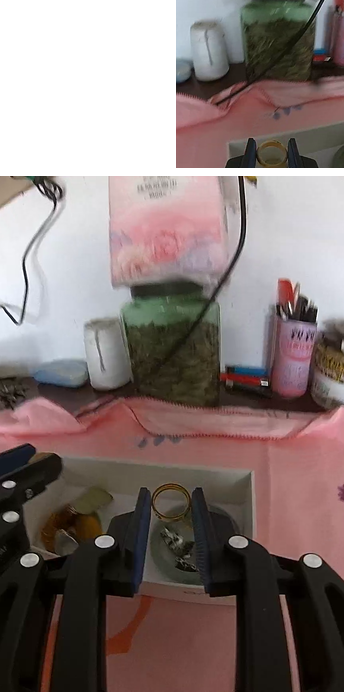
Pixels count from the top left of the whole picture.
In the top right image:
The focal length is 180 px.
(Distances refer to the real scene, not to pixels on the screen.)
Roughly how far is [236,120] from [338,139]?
0.476ft

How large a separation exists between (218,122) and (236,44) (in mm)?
205

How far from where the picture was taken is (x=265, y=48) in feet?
0.873

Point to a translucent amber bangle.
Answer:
[271,153]

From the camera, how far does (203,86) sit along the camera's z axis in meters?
0.352

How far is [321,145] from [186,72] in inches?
12.14

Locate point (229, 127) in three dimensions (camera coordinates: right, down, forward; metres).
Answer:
(-0.044, 0.061, 0.246)

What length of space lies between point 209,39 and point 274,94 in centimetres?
16.2

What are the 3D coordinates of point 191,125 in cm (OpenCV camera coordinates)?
(-10.4, 6.1, 24.9)

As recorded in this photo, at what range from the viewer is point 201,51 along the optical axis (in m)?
0.329

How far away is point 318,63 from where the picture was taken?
0.392 metres

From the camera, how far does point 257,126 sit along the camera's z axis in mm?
248

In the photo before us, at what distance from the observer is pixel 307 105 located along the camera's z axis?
275 millimetres

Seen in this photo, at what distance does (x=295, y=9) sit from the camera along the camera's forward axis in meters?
0.243

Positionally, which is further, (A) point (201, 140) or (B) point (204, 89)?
(B) point (204, 89)

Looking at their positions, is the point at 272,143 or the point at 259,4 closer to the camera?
the point at 272,143

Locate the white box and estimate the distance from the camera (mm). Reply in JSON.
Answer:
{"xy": [300, 133], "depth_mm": 180}

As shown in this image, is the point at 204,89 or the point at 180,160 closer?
the point at 180,160

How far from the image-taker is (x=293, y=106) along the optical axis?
0.276 metres
